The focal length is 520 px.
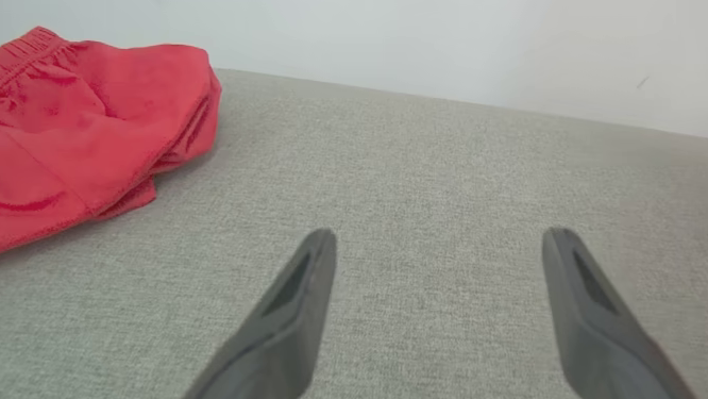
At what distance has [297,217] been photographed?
27.7 cm

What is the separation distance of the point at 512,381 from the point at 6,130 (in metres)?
0.277

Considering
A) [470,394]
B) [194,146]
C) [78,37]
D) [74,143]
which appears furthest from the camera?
[78,37]

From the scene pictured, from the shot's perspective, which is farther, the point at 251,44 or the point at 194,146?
the point at 251,44

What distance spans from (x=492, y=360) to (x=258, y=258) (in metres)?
0.118

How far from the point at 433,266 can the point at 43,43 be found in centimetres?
27.7

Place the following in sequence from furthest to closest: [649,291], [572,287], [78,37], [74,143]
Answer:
1. [78,37]
2. [74,143]
3. [649,291]
4. [572,287]

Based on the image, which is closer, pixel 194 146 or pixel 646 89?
pixel 194 146

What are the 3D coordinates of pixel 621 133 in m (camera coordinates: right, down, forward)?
(0.227, -0.057, 0.408)

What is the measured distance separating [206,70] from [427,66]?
0.349 m

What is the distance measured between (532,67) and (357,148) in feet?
1.151

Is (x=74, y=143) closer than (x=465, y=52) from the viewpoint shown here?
Yes

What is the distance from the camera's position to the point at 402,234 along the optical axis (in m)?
0.267

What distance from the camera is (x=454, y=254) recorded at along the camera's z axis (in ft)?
0.836

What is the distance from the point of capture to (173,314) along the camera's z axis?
0.736 ft

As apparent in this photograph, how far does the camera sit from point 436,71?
61.5cm

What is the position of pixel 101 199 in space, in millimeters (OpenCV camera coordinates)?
(-117, 0, 260)

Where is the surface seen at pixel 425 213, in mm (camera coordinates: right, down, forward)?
(41, 8, 283)

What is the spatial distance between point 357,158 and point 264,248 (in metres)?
0.102

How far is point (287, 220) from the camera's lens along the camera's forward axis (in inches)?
10.78

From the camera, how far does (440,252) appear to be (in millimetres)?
256

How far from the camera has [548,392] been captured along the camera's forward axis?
0.192 meters

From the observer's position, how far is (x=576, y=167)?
341mm
